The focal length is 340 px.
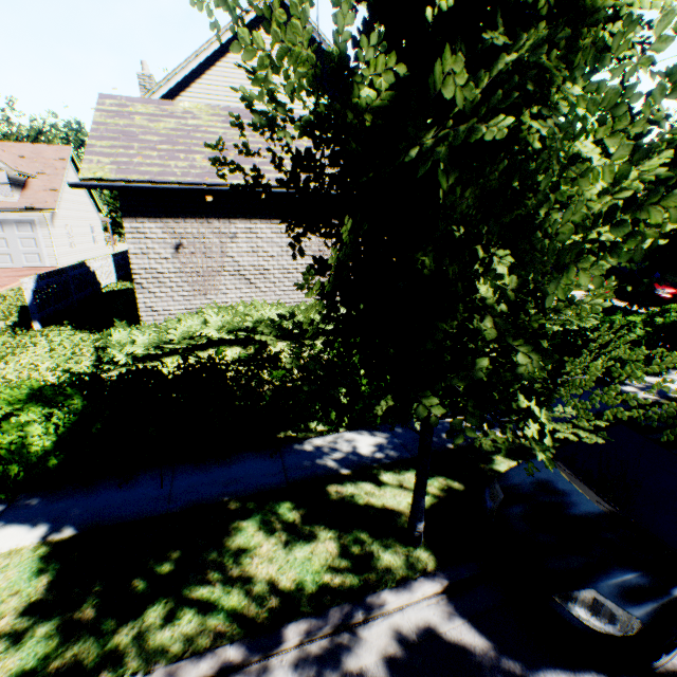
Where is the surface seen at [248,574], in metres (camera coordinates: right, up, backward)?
(-1.07, -2.80, -4.00)

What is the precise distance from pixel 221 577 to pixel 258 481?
158 centimetres

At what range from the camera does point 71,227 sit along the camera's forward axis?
2391 cm

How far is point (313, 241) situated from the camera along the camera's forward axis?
364 inches

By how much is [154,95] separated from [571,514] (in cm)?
1704

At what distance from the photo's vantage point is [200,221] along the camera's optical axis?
8.22 meters

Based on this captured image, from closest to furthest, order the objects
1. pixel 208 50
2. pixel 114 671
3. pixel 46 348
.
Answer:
pixel 114 671 → pixel 46 348 → pixel 208 50

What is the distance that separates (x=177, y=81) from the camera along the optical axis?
12758 millimetres

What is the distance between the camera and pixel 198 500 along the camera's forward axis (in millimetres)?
5090

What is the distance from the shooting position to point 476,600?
386cm

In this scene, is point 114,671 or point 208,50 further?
point 208,50

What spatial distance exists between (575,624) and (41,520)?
650cm

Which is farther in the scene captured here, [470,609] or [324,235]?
[470,609]

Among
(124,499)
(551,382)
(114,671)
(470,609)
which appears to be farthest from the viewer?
(124,499)

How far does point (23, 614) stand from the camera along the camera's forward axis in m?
3.59

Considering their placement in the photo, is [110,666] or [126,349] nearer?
[110,666]

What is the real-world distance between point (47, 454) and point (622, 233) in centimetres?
697

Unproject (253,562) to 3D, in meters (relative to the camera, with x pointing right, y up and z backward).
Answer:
(-1.05, -2.75, -4.16)

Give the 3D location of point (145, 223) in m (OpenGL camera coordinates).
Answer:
(-4.49, 2.67, -7.88)

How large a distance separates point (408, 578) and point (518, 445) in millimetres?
3622

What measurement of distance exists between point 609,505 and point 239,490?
190 inches

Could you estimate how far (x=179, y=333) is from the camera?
810 cm

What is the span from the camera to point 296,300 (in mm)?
9578
